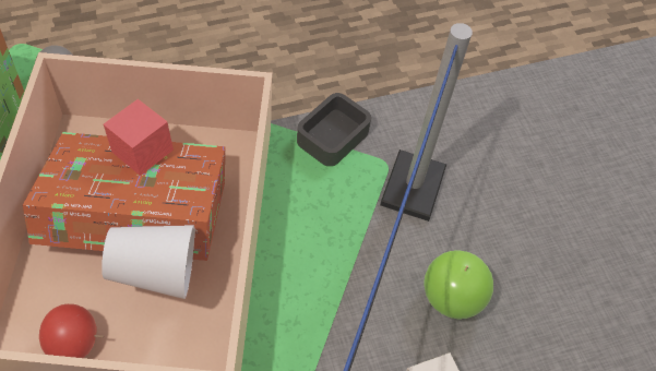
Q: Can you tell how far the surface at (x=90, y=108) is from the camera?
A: 105.7 cm
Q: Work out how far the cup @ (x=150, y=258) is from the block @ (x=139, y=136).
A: 15.7 cm
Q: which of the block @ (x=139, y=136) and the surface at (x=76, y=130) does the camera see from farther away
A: the surface at (x=76, y=130)
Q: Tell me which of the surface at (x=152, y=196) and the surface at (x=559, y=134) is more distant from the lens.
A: the surface at (x=559, y=134)
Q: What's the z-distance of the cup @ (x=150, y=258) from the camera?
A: 82.0 cm
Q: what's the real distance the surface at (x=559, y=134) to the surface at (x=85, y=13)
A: 159.3 cm
